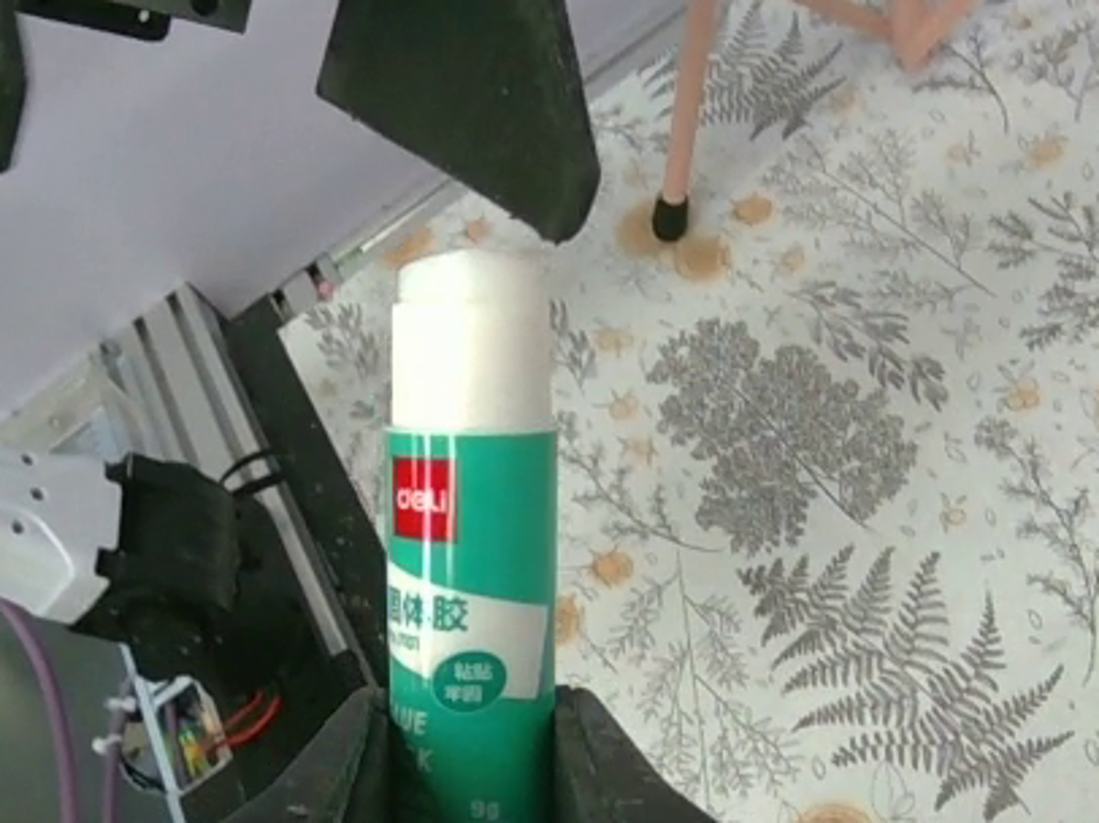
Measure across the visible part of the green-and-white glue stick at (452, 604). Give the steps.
Physical size: about 1.8 cm
Endpoints: (388, 604), (553, 605)
Size in pixels = sqrt((553 - 388)^2 + (605 - 604)^2) = 165 px
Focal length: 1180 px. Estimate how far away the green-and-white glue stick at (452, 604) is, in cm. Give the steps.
Depth = focal length * physical size / size in pixels = 1180 * 1.8 / 165 = 12.9 cm
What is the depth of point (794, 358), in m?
0.591
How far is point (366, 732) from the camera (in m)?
0.125
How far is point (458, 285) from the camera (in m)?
0.124
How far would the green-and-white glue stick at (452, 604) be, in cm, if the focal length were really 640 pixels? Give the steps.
Depth = focal length * physical size / size in pixels = 640 * 1.8 / 165 = 7.0 cm
